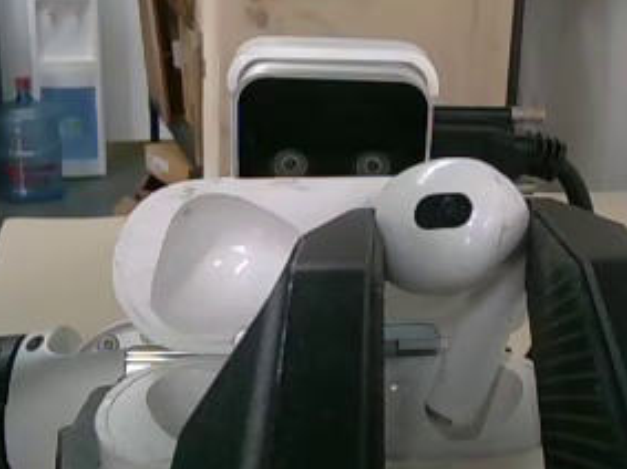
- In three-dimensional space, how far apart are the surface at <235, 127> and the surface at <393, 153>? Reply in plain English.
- The distance from the surface at <235, 127> to the surface at <393, 153> is 3.6 cm.
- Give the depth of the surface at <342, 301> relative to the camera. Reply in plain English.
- The depth at the surface at <342, 301> is 7.2 cm.
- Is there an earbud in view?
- yes
